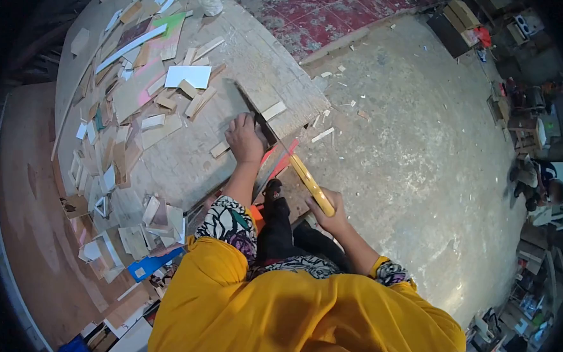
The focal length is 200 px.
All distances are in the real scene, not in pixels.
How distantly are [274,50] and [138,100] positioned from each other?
0.44m

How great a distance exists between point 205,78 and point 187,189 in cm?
30.7

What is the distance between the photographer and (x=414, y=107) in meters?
1.13

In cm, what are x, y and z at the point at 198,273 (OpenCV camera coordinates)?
(-11.5, 13.1, 22.7)

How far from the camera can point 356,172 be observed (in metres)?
1.17

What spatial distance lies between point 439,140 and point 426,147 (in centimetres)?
18.9

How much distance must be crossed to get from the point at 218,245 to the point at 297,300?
15.3 centimetres

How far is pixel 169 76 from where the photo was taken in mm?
447

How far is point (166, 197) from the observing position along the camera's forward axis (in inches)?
19.45

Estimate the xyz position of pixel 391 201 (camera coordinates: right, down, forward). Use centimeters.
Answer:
(74.3, 17.0, 117.7)

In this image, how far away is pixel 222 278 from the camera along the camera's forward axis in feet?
0.74

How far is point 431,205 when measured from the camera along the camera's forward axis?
117.8 centimetres

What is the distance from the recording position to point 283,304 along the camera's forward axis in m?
0.21

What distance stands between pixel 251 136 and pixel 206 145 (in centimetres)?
13.7

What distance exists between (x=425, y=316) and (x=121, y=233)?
30.65 inches

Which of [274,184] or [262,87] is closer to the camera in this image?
[262,87]

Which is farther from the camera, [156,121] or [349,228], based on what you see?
[156,121]

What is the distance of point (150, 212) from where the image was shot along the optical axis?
0.46 meters

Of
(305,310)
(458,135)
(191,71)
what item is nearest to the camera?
(305,310)

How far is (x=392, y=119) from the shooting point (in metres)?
1.14

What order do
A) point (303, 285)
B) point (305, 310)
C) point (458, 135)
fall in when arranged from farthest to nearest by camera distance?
1. point (458, 135)
2. point (303, 285)
3. point (305, 310)

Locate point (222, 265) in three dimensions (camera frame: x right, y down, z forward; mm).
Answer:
(-87, 127, 252)
